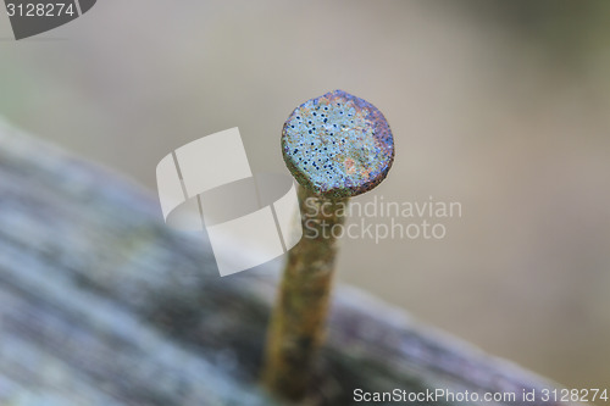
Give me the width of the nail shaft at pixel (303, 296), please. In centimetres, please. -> 0.4
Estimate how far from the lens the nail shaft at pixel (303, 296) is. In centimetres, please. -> 9.1
